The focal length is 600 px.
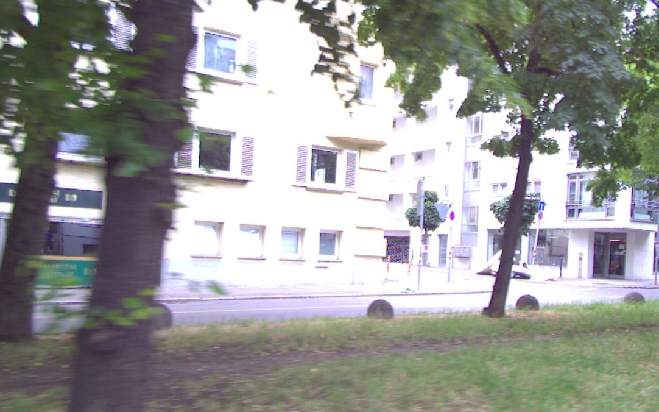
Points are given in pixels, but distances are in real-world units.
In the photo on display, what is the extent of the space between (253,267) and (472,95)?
16.2 metres

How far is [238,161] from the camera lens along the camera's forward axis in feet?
63.1

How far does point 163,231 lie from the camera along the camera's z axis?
3.00 metres

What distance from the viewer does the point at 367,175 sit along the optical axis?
21.9 meters

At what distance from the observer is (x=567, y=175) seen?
3097cm

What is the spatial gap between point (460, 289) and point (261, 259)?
6814mm

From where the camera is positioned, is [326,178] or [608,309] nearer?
[608,309]

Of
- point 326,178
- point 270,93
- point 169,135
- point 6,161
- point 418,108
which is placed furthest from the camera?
point 326,178

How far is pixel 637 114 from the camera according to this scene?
1339 cm

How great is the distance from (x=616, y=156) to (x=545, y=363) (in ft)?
22.8

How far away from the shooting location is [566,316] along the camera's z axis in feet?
33.2

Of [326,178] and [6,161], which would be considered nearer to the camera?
[6,161]

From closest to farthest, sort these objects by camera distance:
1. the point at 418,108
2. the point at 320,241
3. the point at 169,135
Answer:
the point at 169,135
the point at 418,108
the point at 320,241

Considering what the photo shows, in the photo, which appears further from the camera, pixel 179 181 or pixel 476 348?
pixel 476 348

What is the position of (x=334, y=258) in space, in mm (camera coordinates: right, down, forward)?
(171, 1802, 21072)

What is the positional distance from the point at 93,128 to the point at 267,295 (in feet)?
45.0

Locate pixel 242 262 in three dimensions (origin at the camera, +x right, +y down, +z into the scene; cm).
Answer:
(-280, 178, 1924)

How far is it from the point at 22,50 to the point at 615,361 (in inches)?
244

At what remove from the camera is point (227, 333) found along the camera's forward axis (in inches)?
300

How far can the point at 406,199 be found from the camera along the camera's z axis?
43.7 m

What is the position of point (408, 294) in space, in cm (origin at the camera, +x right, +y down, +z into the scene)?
(235, 251, 1770)

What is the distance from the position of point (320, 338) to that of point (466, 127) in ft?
113

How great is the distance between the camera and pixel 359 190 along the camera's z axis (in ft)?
70.7
